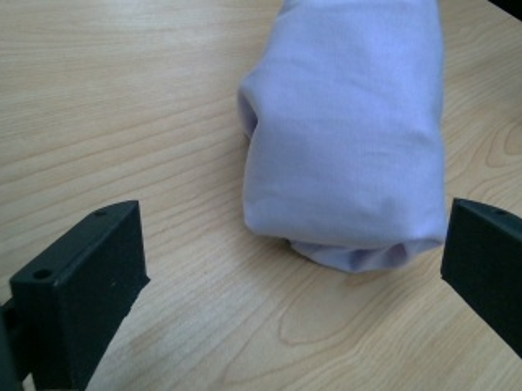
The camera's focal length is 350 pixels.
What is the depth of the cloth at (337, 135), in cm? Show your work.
True size ≈ 7.1 cm
Edges: (250, 137), (440, 133)
Apparent size = √((440 - 250)² + (137 - 133)²) = 190 px
Depth = focal length · true size / apparent size = 350 · 7.1 / 190 = 13.1 cm
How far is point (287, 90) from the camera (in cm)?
13.6
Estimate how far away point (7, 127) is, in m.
0.171
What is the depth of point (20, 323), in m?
0.062
